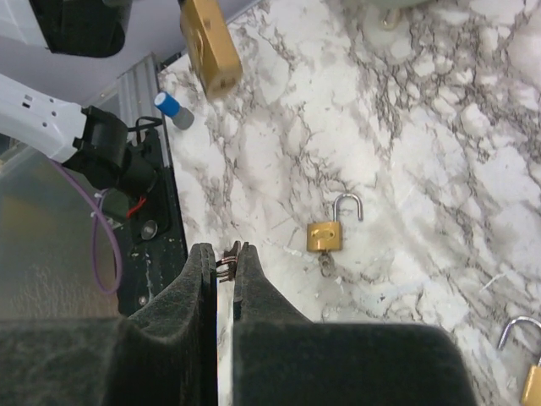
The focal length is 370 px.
sensor-to-spot at pixel (275, 81) distance:
53 cm
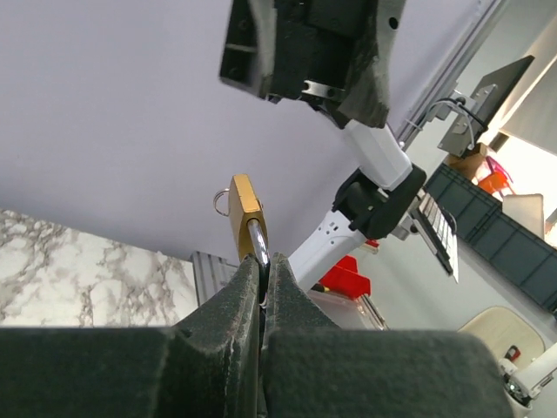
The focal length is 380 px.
sensor-to-spot at pixel (499, 48) distance:
267 cm
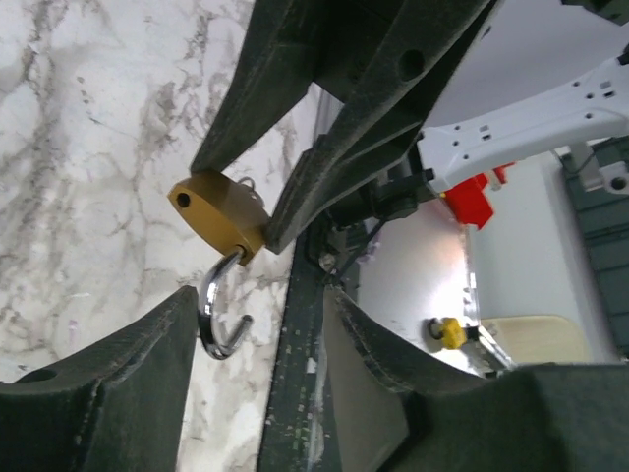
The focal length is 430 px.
sensor-to-spot at pixel (218, 18) distance:
51 cm
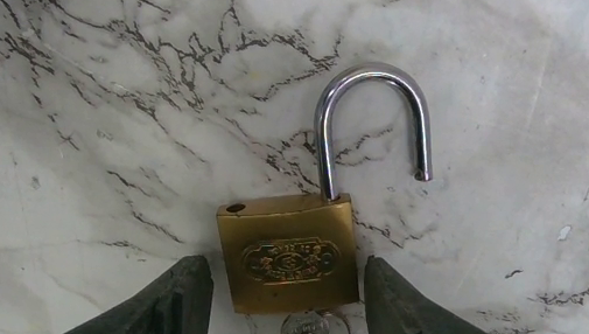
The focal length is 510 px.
sensor-to-brass padlock @ (287, 255) distance:
14 cm
